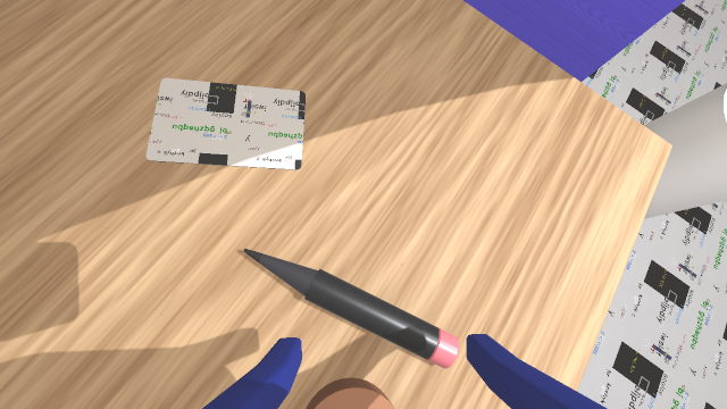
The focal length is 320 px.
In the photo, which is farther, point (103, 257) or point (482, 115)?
point (482, 115)

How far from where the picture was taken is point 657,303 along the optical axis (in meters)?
1.114

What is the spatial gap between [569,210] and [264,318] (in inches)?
7.99

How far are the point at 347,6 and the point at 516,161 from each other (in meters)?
0.162

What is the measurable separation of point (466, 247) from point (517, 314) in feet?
0.159

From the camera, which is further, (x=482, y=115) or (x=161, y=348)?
(x=482, y=115)

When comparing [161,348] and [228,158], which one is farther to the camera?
[228,158]

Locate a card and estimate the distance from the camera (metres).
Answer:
[227,125], 0.194 metres

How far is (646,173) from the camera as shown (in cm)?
23.4

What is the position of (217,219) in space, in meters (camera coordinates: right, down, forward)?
(-0.081, 0.009, 0.179)

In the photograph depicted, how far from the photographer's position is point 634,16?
18.04 inches

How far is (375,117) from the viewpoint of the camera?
0.212 m

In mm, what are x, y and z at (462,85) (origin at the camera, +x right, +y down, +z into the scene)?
(71, -84, 229)

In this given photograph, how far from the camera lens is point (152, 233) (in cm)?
17.2

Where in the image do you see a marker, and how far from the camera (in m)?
[365,310], 0.162 m

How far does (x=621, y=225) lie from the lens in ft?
0.718

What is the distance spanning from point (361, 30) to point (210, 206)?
158 millimetres

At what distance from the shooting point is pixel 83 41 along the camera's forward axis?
19.5 cm

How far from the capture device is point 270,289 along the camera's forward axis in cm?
17.4
